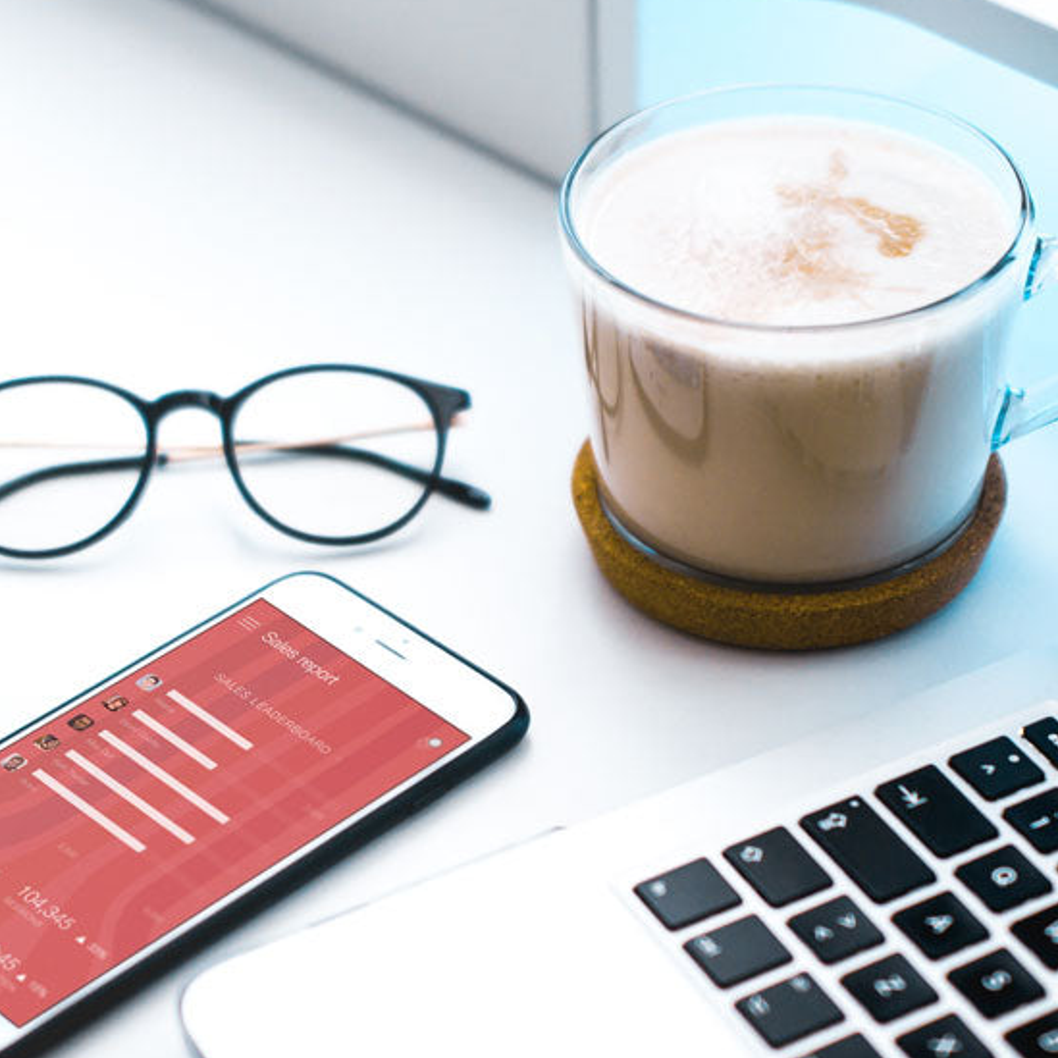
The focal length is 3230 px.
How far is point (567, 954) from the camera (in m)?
0.65
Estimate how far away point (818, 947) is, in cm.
64.3
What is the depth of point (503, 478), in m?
0.79
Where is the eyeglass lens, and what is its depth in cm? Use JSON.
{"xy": [45, 465], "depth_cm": 79.9}
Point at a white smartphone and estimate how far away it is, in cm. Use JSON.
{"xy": [132, 821], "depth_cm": 69.4}
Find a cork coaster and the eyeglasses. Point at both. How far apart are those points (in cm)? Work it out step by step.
Cork coaster: pixel (783, 606), depth ≈ 72.4 cm
Eyeglasses: pixel (266, 448), depth ≈ 79.5 cm
Offset across the image ≈ 12.7 cm
Depth offset = 79.5 - 72.4 = 7.1 cm
Total distance = sqrt(offset across the image^2 + depth offset^2) = sqrt(12.7^2 + 7.1^2) = 14.5 cm
